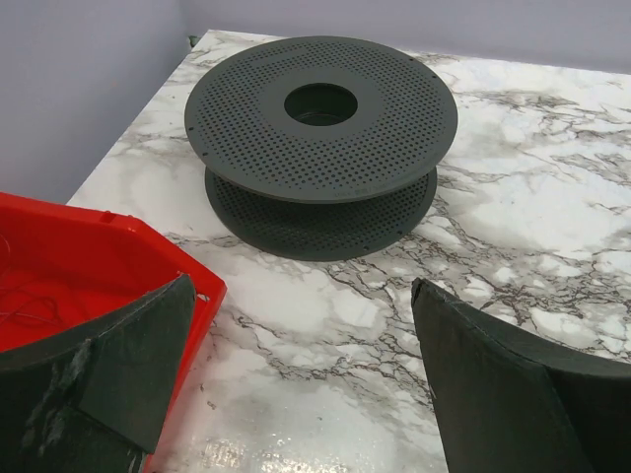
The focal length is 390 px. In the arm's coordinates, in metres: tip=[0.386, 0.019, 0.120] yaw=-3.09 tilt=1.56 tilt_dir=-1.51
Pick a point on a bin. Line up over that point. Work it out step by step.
Bin: at (69, 267)
Where the gripper would land: (306, 382)
Offset right in the image ≈ -0.157 m
Offset up in the image ≈ 0.065 m
Image right, in the arm's axes = (cos(yaw), sin(yaw)) = (cos(-3.09), sin(-3.09)) = (-0.999, -0.052)
Image up, in the arm's axes = (-sin(yaw), cos(yaw)) = (0.052, -0.999)
Move = offset right × image right + offset up × image up = -0.157 × (-0.999, -0.052) + 0.065 × (0.052, -0.999) = (0.160, -0.057) m
New position = tip + move = (0.386, 0.019) + (0.160, -0.057) = (0.546, -0.038) m
Distance to move = √(0.160² + (-0.057)²) = 0.170 m
Already lined up (within 0.02 m)? 0.170 ≥ 0.02, so no
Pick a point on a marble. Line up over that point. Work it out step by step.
Marble: at (301, 385)
Where the gripper would land: (306, 382)
Offset right in the image ≈ -0.003 m
Offset up in the image ≈ -0.002 m
Image right, in the arm's axes = (cos(yaw), sin(yaw)) = (cos(-3.09), sin(-3.09)) = (-0.999, -0.052)
Image up, in the arm's axes = (-sin(yaw), cos(yaw)) = (0.052, -0.999)
Move = offset right × image right + offset up × image up = -0.003 × (-0.999, -0.052) + (-0.002) × (0.052, -0.999) = (0.003, 0.002) m
New position = tip + move = (0.386, 0.019) + (0.003, 0.002) = (0.389, 0.021) m
Distance to move = √(0.003² + 0.002²) = 0.004 m
Already lined up (within 0.02 m)? 0.004 < 0.02, so yes
